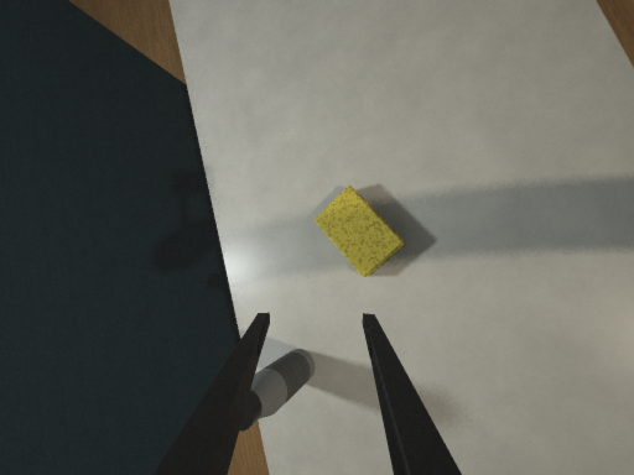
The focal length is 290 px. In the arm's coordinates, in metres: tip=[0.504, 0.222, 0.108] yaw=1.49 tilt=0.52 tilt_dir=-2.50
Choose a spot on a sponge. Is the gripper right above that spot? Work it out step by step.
Sponge: pixel (359, 231)
Where the gripper would land: (373, 289)
Gap right in the image ≈ -0.010 m
Gap up in the image ≈ 0.068 m
Image right, in the arm's axes = (cos(yaw), sin(yaw)) = (cos(1.49), sin(1.49)) = (0.081, 0.997)
Image up, in the arm's axes = (-sin(yaw), cos(yaw)) = (-0.997, 0.081)
Move = gap right * image right + gap up * image up = -0.010 * (0.081, 0.997) + 0.068 * (-0.997, 0.081) = (-0.069, -0.004) m
Goal = tip + move = (0.504, 0.222) + (-0.069, -0.004) = (0.435, 0.218) m
Distance to move = sqrt((-0.069)^2 + (-0.004)^2) = 0.069 m
Lined up (within 0.02 m)? 0.069 >= 0.02, so no
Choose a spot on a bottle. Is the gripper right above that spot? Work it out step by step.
Bottle: pixel (276, 385)
Where the gripper would land: (373, 289)
Gap right in the image ≈ -0.079 m
Gap up in the image ≈ -0.088 m
Image right, in the arm's axes = (cos(yaw), sin(yaw)) = (cos(1.49), sin(1.49)) = (0.081, 0.997)
Image up, in the arm's axes = (-sin(yaw), cos(yaw)) = (-0.997, 0.081)
Move = gap right * image right + gap up * image up = -0.079 * (0.081, 0.997) + (-0.088) * (-0.997, 0.081) = (0.081, -0.086) m
Goal = tip + move = (0.504, 0.222) + (0.081, -0.086) = (0.585, 0.136) m
Distance to move = sqrt(0.081^2 + (-0.086)^2) = 0.118 m
Lined up (within 0.02 m)? 0.118 >= 0.02, so no
